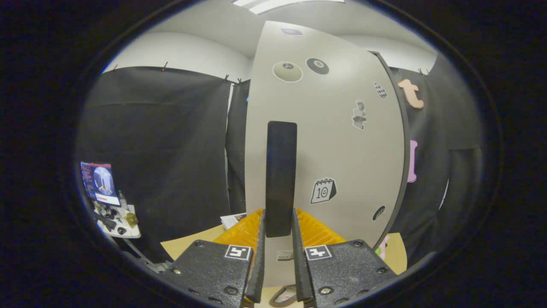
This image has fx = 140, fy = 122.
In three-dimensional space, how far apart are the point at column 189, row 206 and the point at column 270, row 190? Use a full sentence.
The distance of the point at column 189, row 206 from the point at column 270, row 190 is about 0.956 m.

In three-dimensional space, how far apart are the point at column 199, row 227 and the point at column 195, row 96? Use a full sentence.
The distance of the point at column 199, row 227 from the point at column 195, row 96 is about 1.124 m.

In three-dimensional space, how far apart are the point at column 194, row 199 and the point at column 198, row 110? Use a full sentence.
The distance of the point at column 194, row 199 from the point at column 198, row 110 is about 0.731 m.

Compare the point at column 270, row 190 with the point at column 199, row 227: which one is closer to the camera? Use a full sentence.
Of the point at column 270, row 190 and the point at column 199, row 227, the lower depth value goes to the point at column 270, row 190.

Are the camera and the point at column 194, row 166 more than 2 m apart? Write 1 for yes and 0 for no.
0

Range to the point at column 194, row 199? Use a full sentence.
The distance between the lens and the point at column 194, row 199 is 0.793 m.

